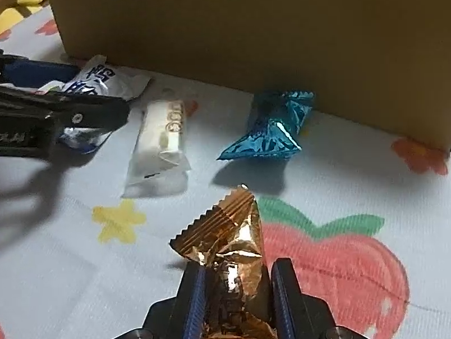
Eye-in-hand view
**Question:** If a robot asked for the item further left, in the camera's view, chose wrongly, which did it take, the yellow plush toy or the small gold-foil snack at pixel x=222, y=242?
**Answer:** The small gold-foil snack.

**Question:** If you rotated this photo by 180 degrees, would the yellow plush toy be the lower of the two, compared with the white snack at pixel x=160, y=165?
**Answer:** Yes.

**Question:** Project the centers of the yellow plush toy and the white snack at pixel x=160, y=165 onto the image's horizontal axis. Which end of the resulting interval, left or right, comes from the white snack at pixel x=160, y=165?
**Answer:** Right.

**Question:** If depth keying removed only the more distant of the small gold-foil snack at pixel x=222, y=242 and the yellow plush toy, would the yellow plush toy disappear from the picture?
**Answer:** Yes.

**Question:** Which half of the photo could be discarded by mistake without losing the part of the cardboard box at pixel x=374, y=5, right or left?
**Answer:** Left.

**Question:** A helper must lay a rope straight from the camera to one object. Which requires the shortest rope, the small gold-foil snack at pixel x=222, y=242 or the yellow plush toy?
**Answer:** The small gold-foil snack.

